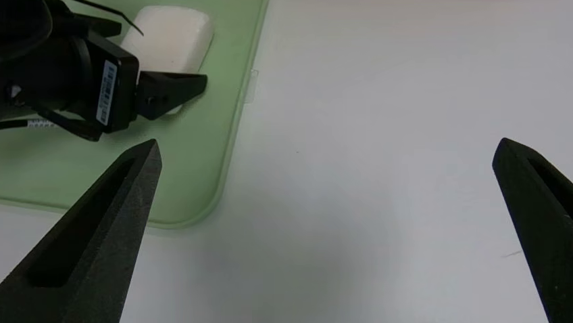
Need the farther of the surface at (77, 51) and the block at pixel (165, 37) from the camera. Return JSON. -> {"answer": "block at pixel (165, 37)"}
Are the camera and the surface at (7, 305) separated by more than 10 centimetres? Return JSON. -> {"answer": false}
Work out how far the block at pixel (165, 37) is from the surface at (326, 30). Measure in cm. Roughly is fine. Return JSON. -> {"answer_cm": 13}
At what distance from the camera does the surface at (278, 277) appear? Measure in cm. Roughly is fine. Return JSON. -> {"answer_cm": 28}
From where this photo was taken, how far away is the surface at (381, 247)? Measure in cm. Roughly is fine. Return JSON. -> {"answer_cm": 29}
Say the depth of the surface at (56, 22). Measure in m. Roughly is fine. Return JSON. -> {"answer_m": 0.26}
